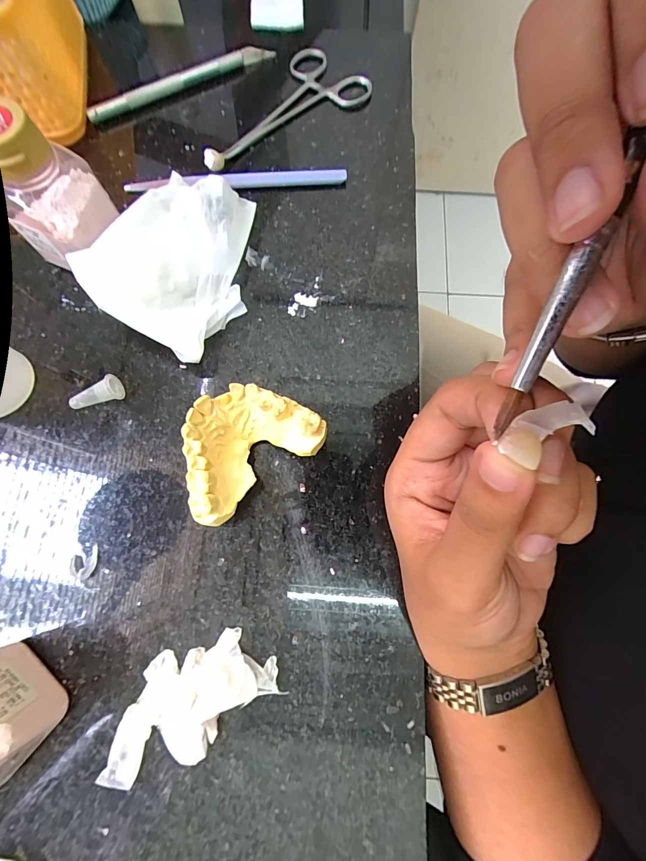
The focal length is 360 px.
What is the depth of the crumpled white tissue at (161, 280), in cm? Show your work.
Opposite edges: (227, 183), (106, 314)
Physical span across the line of sight ~ 9.9 cm
Span in pixels = sqrt((227 - 106)**2 + (314 - 183)**2) = 178 px
Distance = focal length * physical span / span in pixels = 360 * 9.9 / 178 = 20.0 cm
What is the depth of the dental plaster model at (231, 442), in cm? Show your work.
Opposite edges: (193, 519), (325, 420)
Physical span across the line of sight ~ 7.9 cm
Span in pixels = sqrt((325 - 193)**2 + (519 - 420)**2) = 165 px
Distance = focal length * physical span / span in pixels = 360 * 7.9 / 165 = 17.2 cm
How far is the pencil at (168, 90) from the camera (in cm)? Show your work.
Opposite edges: (87, 119), (268, 50)
Physical span across the line of sight ~ 13.4 cm
Span in pixels = sqrt((268 - 87)**2 + (119 - 50)**2) = 194 px
Distance = focal length * physical span / span in pixels = 360 * 13.4 / 194 = 24.9 cm
